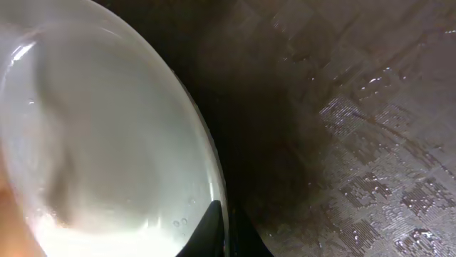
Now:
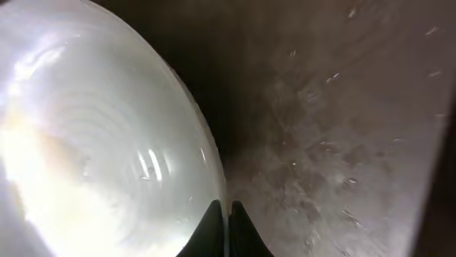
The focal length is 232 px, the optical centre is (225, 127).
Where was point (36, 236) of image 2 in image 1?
out of view
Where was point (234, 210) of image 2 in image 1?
on the gripper
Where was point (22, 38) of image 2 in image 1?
out of view
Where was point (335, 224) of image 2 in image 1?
out of view
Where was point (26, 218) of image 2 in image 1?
out of view
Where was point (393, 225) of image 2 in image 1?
out of view
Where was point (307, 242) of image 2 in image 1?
out of view
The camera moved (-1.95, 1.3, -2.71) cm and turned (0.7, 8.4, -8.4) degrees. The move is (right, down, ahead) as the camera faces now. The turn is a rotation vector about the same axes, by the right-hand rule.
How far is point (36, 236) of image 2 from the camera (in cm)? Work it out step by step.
Match in image 1: out of view, so can't triangulate
Depth by eye ~ 13.5 cm
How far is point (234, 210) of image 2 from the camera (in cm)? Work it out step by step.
Match in image 1: it moves with the camera, so can't triangulate
Depth by eye ~ 8.2 cm
